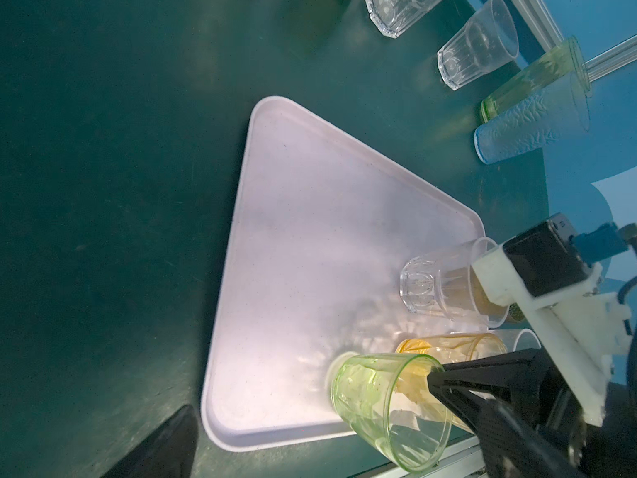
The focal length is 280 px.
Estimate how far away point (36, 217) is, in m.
0.154
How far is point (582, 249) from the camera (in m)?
0.143
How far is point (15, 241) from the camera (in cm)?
14.8
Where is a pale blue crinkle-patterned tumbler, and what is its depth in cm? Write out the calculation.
Pixel: (549, 117)
Opposite edges: (520, 101), (542, 145)
Span in pixels = √((542 − 520)² + (145 − 101)²) = 49 px
Real span ≈ 7.1 cm
Depth = focal length × real span ÷ span in pixels = 280 × 7.1 ÷ 49 = 40.6 cm
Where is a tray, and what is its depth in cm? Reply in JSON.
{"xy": [336, 214], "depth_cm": 27.5}
